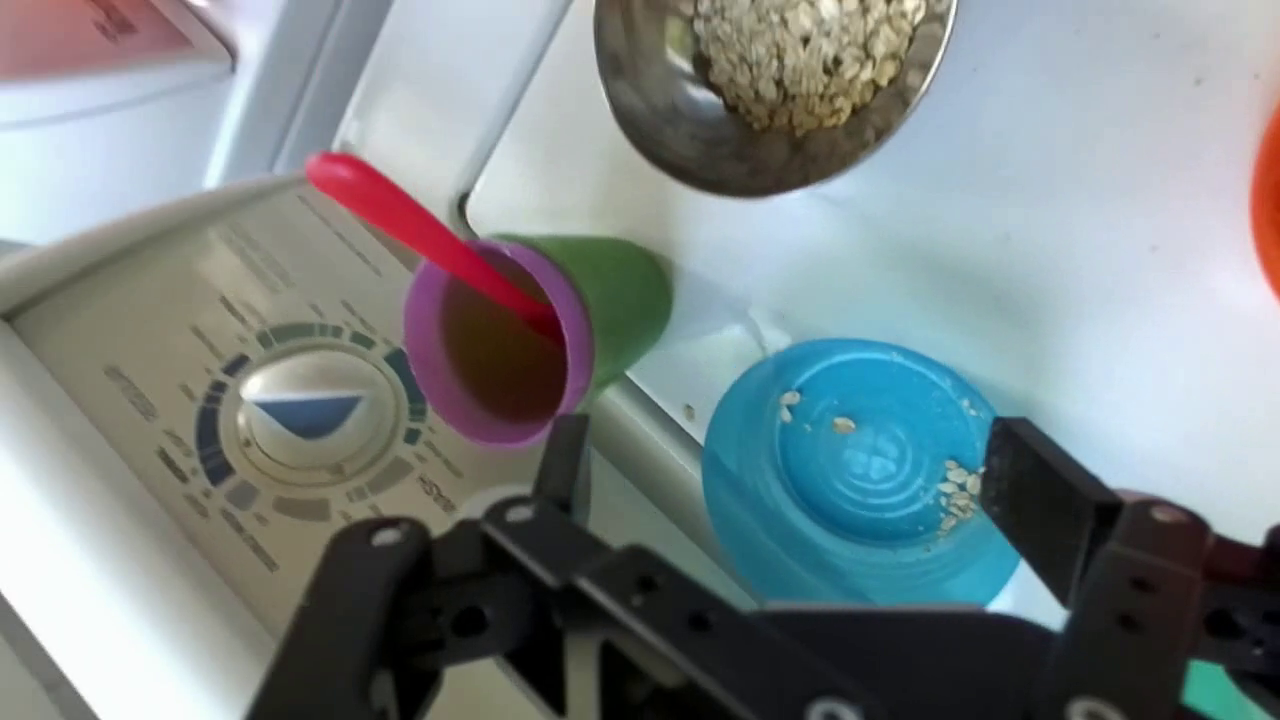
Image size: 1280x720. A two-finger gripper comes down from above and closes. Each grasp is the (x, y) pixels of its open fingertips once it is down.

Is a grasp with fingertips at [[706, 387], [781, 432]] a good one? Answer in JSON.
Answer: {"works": true}

